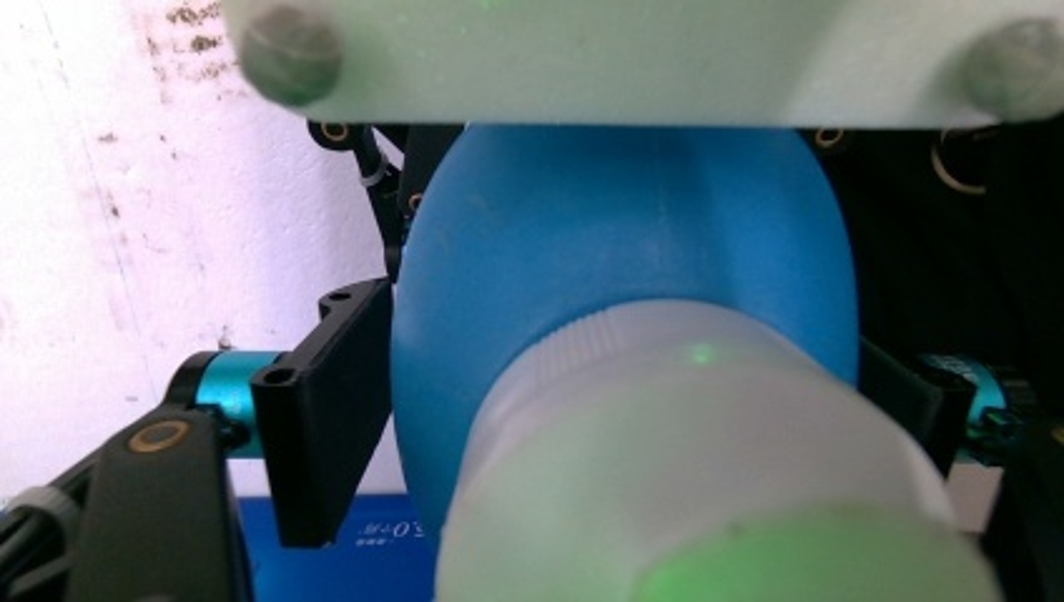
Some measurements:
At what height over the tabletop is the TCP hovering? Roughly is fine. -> I'd estimate 14 cm.
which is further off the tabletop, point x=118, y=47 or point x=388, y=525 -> Point x=388, y=525 is higher.
